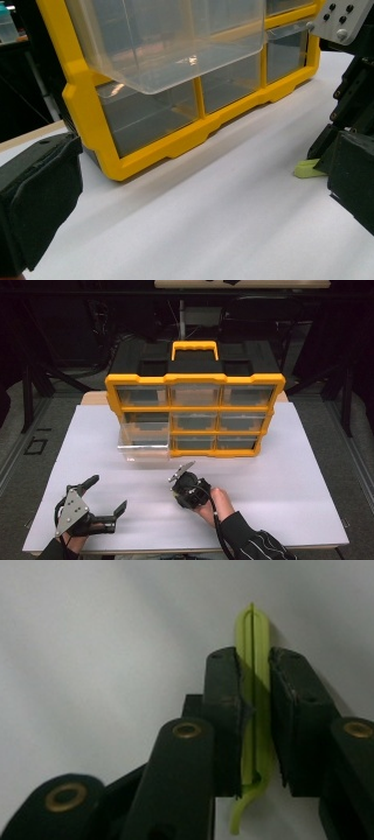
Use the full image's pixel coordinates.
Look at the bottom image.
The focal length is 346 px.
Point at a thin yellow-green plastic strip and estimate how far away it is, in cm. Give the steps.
Location: (251, 635)
Endpoints: (252, 801), (257, 610)
Apparent span = sqrt((257 - 252)^2 + (801 - 610)^2) = 191 px
True span ≈ 4.8 cm
Depth = focal length * true span / apparent span = 346 * 4.8 / 191 = 8.7 cm
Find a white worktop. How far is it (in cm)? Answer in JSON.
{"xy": [49, 585], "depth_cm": 12.3}
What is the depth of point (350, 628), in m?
0.119
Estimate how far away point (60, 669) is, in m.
0.117
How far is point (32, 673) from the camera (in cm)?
11.7
